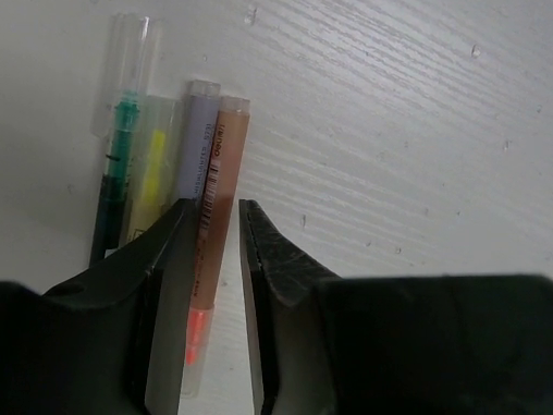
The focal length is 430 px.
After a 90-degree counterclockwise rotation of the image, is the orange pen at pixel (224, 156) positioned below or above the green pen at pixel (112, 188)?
above
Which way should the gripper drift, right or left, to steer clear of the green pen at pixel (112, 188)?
right
